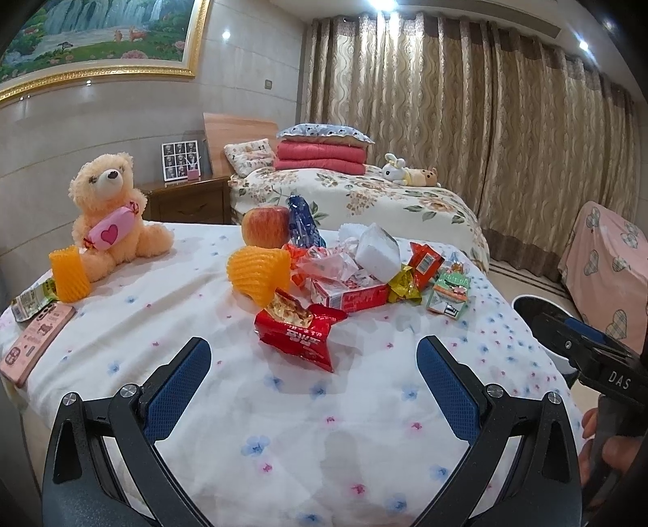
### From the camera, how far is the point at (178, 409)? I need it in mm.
71 millimeters

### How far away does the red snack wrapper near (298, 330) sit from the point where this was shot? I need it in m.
0.187 meters

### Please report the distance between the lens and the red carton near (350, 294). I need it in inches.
10.7 inches

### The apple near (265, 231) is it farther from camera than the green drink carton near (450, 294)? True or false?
true

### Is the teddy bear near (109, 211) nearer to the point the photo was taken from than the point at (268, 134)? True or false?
true

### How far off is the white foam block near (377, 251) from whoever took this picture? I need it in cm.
26.0 centimeters

